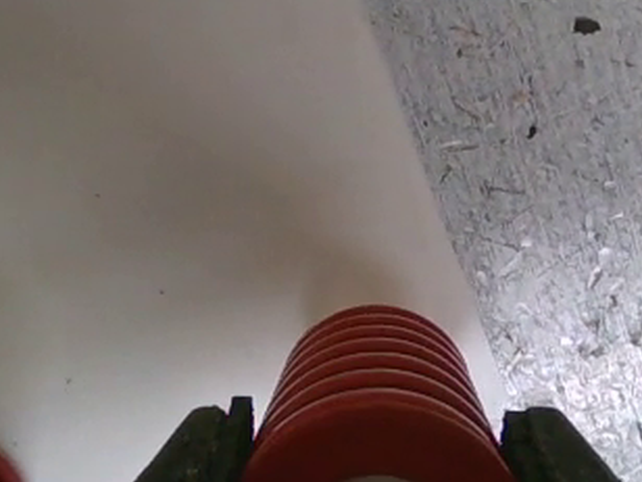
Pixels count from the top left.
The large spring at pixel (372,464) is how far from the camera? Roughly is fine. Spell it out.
nine centimetres
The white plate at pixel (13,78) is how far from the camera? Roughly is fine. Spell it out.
fourteen centimetres
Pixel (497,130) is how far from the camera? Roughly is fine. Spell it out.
fifteen centimetres
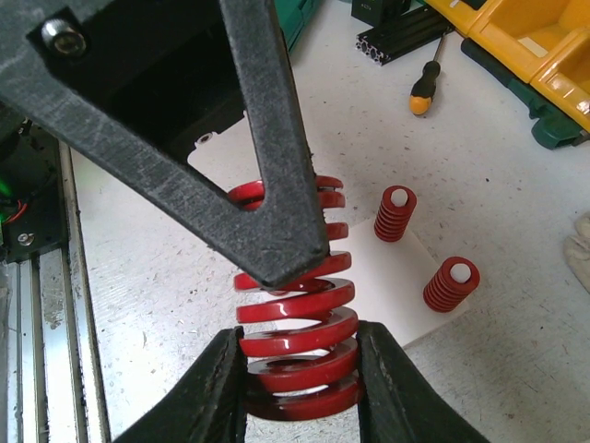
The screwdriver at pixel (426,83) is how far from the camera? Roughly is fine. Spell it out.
forty-five centimetres
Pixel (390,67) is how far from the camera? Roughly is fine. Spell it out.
fifty-one centimetres
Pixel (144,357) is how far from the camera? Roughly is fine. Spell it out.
thirty-one centimetres
